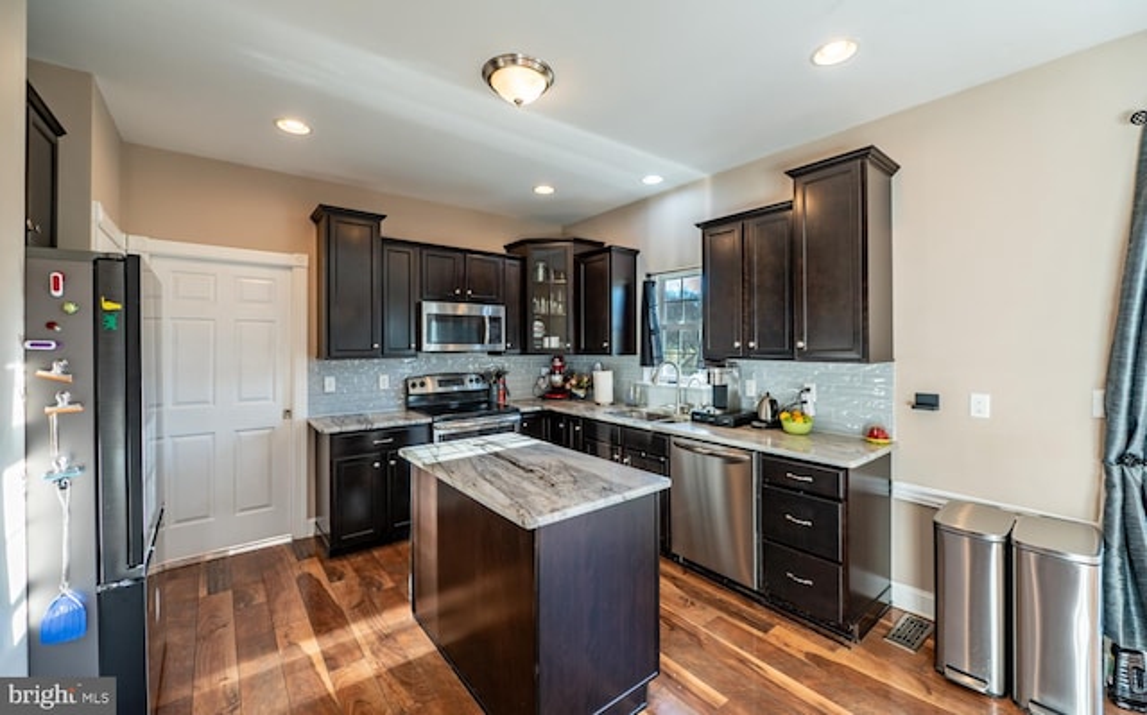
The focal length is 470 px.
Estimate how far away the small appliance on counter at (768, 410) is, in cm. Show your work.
Opposite edges: (767, 391), (767, 428)
Real size ~ 25.5 cm
Size in pixels = 428 - 391 = 37 px
Distance = focal length * real size / size in pixels = 470 * 25.5 / 37 = 323.9 cm
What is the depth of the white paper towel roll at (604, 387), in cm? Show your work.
Opposite edges: (603, 369), (603, 405)
Real size ~ 34.5 cm
Size in pixels = 405 - 369 = 36 px
Distance = focal length * real size / size in pixels = 470 * 34.5 / 36 = 450.4 cm
